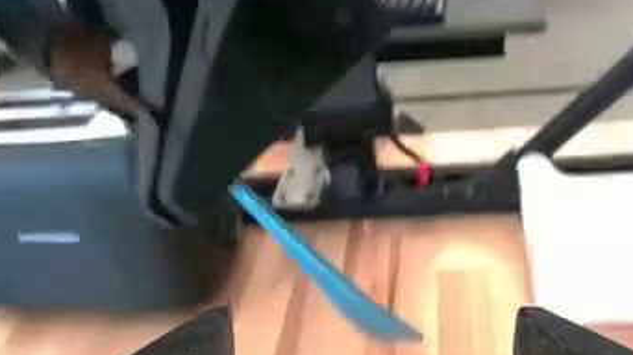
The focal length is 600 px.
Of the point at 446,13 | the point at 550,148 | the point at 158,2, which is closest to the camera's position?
the point at 158,2

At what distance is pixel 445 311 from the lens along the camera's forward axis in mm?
498

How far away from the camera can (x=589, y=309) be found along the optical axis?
1.475ft

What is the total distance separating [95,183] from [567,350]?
43.0 cm

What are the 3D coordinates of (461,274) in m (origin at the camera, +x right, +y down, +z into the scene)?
(0.131, 0.088, 0.536)

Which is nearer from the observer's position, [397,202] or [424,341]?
[424,341]

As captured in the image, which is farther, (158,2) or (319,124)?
(319,124)

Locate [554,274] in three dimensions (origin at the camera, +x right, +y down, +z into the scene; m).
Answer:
(0.177, 0.072, 0.438)

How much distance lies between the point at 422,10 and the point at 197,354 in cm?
92.7

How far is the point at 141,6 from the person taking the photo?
16.6cm

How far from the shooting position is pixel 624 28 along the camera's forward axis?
3.261 metres

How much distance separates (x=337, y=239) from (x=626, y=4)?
3.609m

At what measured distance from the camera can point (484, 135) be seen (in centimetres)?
73.5

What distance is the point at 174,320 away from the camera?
530 millimetres

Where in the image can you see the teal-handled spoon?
[326,267]

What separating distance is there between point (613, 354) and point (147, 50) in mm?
137

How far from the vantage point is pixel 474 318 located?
19.09 inches

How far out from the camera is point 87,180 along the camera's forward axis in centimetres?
46.1
